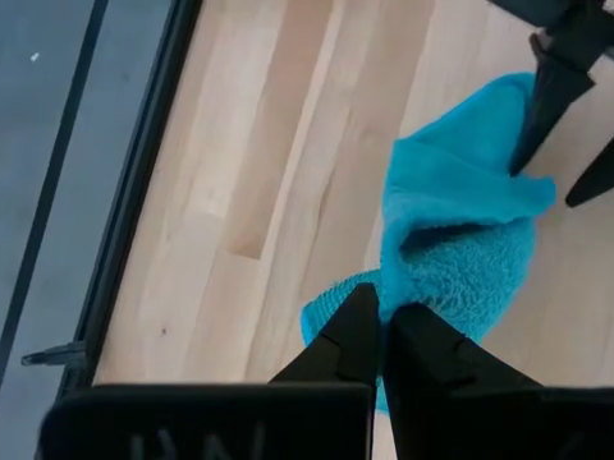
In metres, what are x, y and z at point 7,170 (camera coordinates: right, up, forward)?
(-1.245, 0.247, 1.824)

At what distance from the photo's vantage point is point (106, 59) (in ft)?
5.519

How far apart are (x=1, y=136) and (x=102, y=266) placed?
1849 mm

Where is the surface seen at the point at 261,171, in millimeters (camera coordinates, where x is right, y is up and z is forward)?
(-42, 54, 392)

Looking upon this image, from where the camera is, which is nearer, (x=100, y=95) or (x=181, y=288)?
(x=181, y=288)

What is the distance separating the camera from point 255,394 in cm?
3.6

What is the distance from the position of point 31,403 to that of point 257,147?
5.733ft

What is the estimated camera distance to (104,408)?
3.7 cm

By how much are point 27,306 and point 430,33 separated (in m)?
1.863

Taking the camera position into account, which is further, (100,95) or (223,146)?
(100,95)

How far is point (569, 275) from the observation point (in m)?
0.287

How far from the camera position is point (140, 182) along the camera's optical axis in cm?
43.2

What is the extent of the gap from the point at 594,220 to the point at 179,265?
0.360 meters

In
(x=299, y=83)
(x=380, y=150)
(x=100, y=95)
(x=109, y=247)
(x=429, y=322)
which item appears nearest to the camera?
(x=429, y=322)

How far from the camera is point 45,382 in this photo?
5.320ft

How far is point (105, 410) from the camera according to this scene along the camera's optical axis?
0.037 meters

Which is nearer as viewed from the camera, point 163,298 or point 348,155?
point 348,155

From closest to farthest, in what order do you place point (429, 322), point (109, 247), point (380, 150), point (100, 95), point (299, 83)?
point (429, 322) → point (380, 150) → point (299, 83) → point (109, 247) → point (100, 95)

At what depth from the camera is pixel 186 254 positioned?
1.353 ft

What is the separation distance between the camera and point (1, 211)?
1808mm

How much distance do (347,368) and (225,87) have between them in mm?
399

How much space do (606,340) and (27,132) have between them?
210.3 centimetres

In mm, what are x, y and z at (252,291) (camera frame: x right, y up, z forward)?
(-49, -56, 382)
